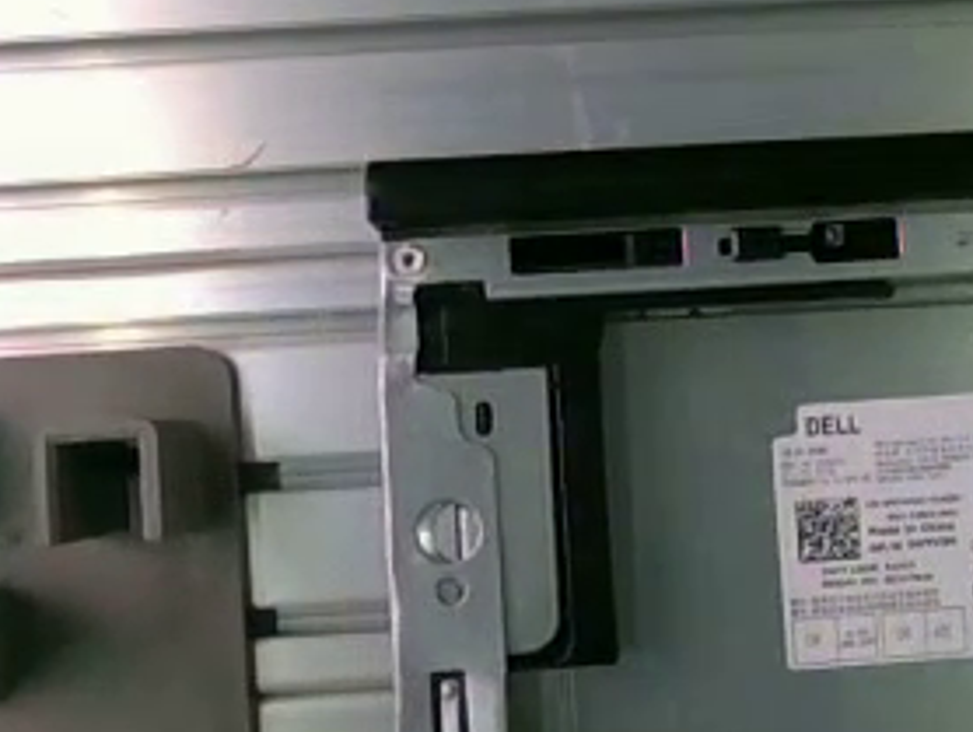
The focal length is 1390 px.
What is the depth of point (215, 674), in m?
0.372
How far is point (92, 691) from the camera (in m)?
0.370
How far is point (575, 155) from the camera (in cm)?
21.5
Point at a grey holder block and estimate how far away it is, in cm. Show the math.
Position in the image: (113, 478)
Edges: (36, 485), (208, 479)
Size in pixels = √((208 − 36)² + (485 − 479)²) = 172 px
Real size ≈ 4.3 cm
Distance from the camera = focal length × real size ÷ size in pixels = 1390 × 4.3 ÷ 172 = 34.8 cm
